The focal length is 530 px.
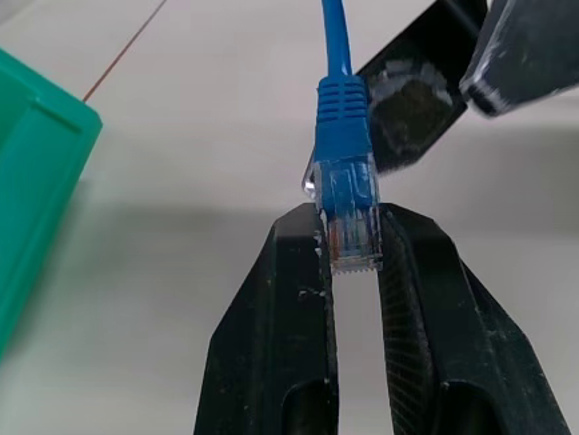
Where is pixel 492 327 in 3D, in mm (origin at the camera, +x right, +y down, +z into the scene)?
(25, 14, 66)

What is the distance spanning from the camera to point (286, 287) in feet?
0.231

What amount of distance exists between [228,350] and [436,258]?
31mm

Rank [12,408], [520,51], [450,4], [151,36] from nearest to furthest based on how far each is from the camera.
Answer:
[520,51] → [450,4] → [12,408] → [151,36]

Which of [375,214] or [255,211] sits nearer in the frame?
[375,214]

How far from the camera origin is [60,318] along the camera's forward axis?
0.638ft

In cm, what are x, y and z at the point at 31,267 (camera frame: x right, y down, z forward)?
(-8.3, 1.6, 17.2)

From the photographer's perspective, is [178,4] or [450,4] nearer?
[450,4]

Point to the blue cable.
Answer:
(331, 35)

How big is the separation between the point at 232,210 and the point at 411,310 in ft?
0.516

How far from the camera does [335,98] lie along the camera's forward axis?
0.104 metres

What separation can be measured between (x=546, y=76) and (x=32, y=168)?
0.171 metres

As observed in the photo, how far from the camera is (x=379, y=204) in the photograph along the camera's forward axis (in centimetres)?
9.4

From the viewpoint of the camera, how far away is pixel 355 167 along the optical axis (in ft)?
0.315

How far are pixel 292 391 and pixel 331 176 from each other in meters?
0.046

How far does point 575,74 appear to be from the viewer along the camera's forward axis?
7.6 centimetres

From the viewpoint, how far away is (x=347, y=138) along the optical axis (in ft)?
0.325

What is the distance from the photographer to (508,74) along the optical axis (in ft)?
0.252
